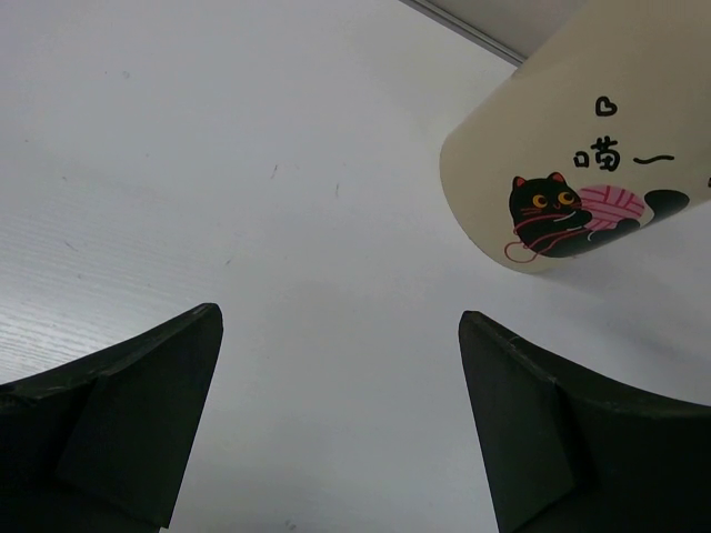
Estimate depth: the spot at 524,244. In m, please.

0.447

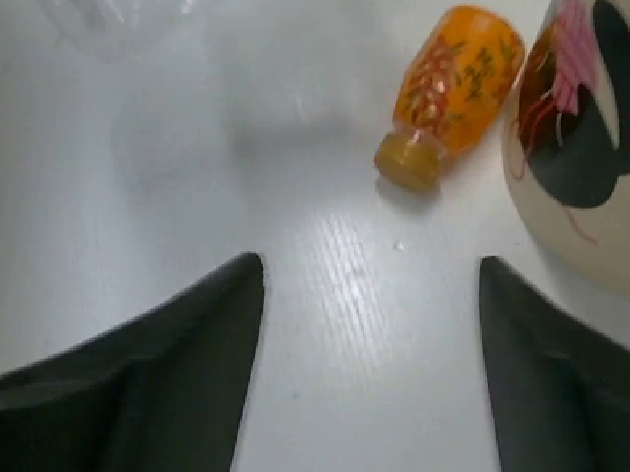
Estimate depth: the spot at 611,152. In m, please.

0.263

